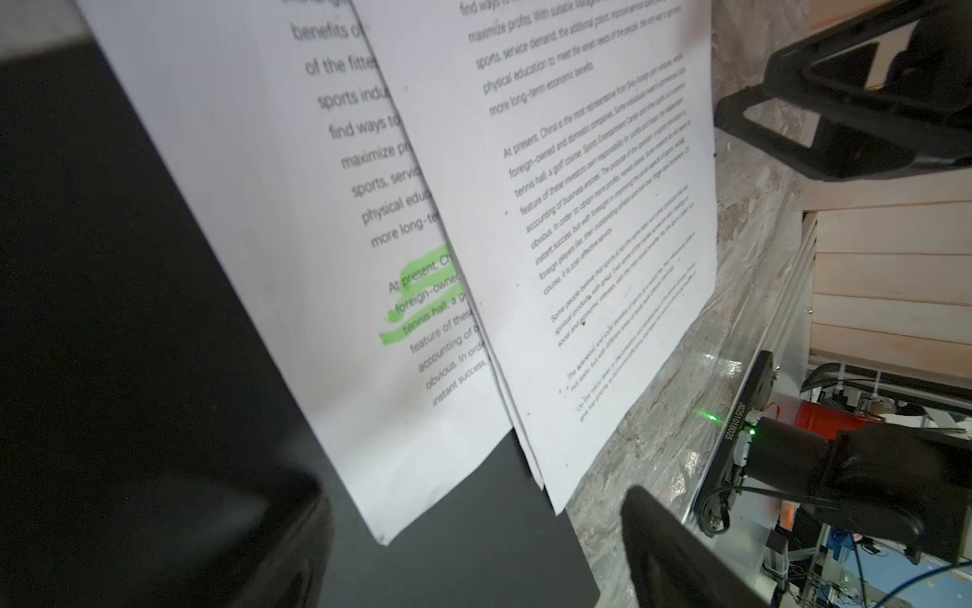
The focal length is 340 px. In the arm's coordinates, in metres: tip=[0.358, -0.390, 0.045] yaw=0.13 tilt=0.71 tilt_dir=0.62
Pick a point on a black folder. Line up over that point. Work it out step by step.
Black folder: at (132, 315)
Where the gripper would land: (421, 462)
Error right in the picture ≈ -0.064 m
Error up in the picture ≈ 0.055 m
Picture right, in the arm's axes = (cos(yaw), sin(yaw)) = (cos(0.13), sin(0.13)) = (0.992, 0.130)
Picture up, in the arm's axes = (-sin(yaw), cos(yaw)) = (-0.130, 0.992)
Move = error right × picture right + error up × picture up = -0.064 × (0.992, 0.130) + 0.055 × (-0.130, 0.992) = (-0.071, 0.046) m
Goal = tip + move = (0.358, -0.390) + (-0.071, 0.046) = (0.287, -0.344) m
Distance to move = √((-0.071)² + 0.046²) = 0.085 m
Lined up before the move (within 0.02 m)? 0.085 ≥ 0.02, so no
